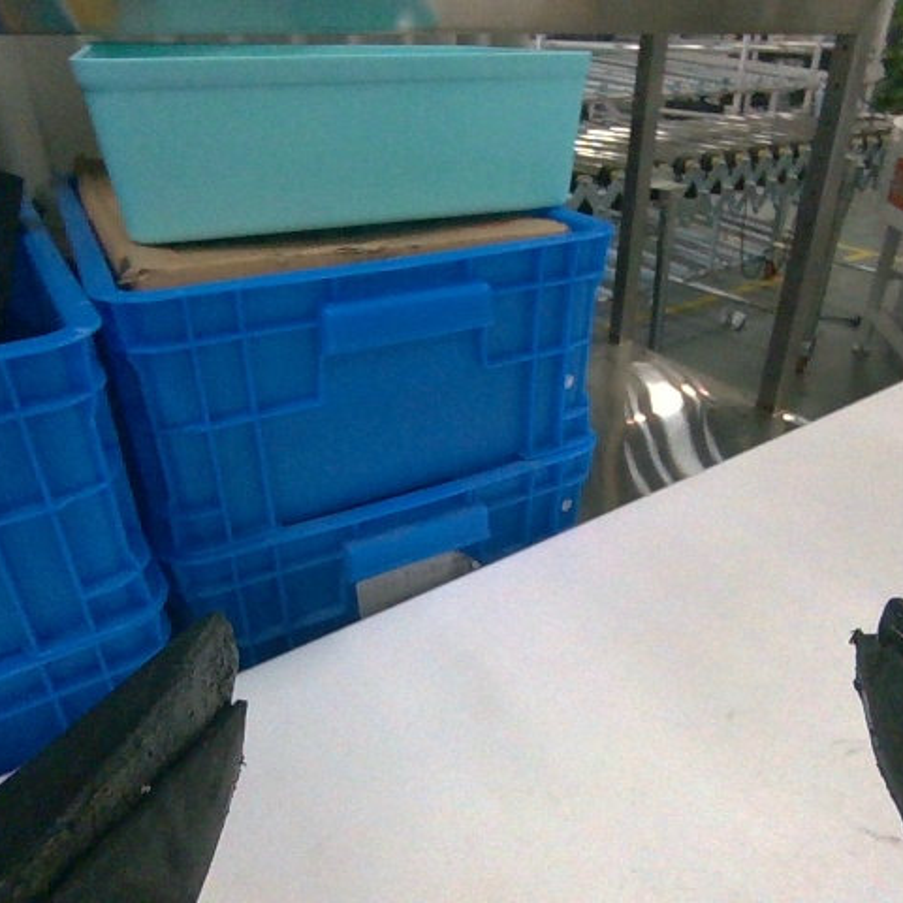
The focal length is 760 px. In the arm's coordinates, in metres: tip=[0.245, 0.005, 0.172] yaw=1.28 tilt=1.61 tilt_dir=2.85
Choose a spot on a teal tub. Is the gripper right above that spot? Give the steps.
Teal tub: at (228, 140)
Going straight down, the gripper lands: below the picture
Gap right in the picture ≈ -0.155 m
Gap up in the picture ≈ 0.398 m
Picture right, in the arm's axes = (cos(yaw), sin(yaw)) = (cos(1.28), sin(1.28)) = (0.287, 0.958)
Picture up, in the arm's axes = (-sin(yaw), cos(yaw)) = (-0.958, 0.287)
Move = gap right · picture right + gap up · picture up = -0.155 · (0.287, 0.958) + 0.398 · (-0.958, 0.287) = (-0.426, -0.034) m
Target = tip + move = (0.245, 0.005) + (-0.426, -0.034) = (-0.181, -0.029) m
Distance to move = √((-0.426)² + (-0.034)²) = 0.427 m
Lined up (within 0.02 m)? 0.427 ≥ 0.02, so no
